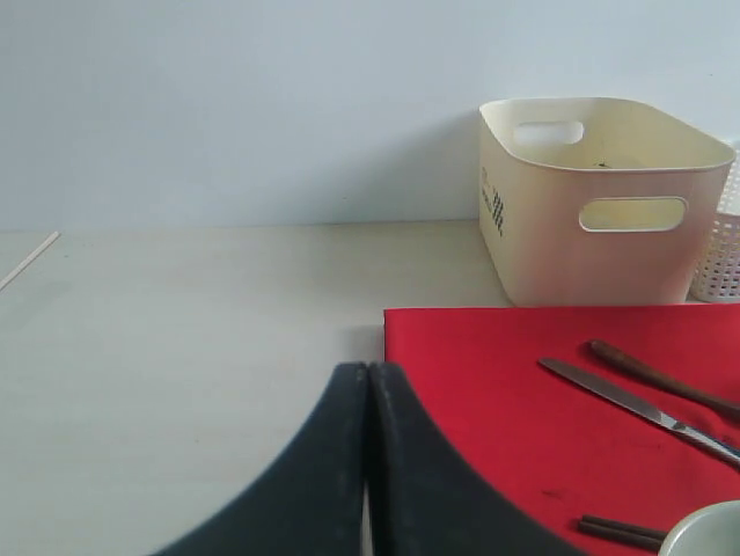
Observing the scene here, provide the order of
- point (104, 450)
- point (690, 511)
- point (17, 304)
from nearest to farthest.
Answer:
point (690, 511), point (104, 450), point (17, 304)

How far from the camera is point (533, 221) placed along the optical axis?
438mm

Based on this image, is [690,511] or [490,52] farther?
[490,52]

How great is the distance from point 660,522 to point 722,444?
7.1cm

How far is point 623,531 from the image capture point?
296mm

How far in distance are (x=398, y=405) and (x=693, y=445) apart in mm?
316

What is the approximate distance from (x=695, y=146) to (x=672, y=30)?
186 mm

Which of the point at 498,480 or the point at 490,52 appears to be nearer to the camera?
the point at 498,480

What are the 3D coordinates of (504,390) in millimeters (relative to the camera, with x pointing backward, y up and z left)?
(-381, -74, -88)

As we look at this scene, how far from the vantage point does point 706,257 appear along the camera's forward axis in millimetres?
477

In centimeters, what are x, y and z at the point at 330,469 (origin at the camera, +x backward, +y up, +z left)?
(-7.8, -2.6, 0.5)

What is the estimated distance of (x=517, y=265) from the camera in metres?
0.48

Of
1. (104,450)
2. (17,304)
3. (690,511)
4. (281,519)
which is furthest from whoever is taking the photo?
(17,304)

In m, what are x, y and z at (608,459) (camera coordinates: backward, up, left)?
(-0.336, -0.104, -0.137)

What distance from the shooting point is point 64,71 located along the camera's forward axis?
588 mm

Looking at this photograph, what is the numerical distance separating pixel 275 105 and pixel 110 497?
411 millimetres

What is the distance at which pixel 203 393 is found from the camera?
0.42 meters

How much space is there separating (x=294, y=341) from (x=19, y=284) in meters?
0.31

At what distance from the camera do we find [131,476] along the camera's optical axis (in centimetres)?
36.1

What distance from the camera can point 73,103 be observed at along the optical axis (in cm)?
60.5

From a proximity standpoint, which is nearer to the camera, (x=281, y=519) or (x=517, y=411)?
(x=281, y=519)

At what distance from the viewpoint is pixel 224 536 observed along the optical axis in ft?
0.20

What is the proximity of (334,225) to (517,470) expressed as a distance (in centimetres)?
40.4
